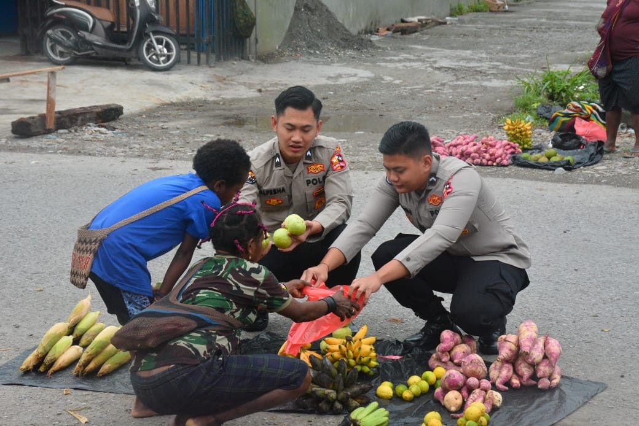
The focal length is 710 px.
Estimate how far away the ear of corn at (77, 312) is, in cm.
401.2
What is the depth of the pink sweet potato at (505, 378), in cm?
357.6
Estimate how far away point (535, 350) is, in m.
3.576
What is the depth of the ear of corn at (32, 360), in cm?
375.4
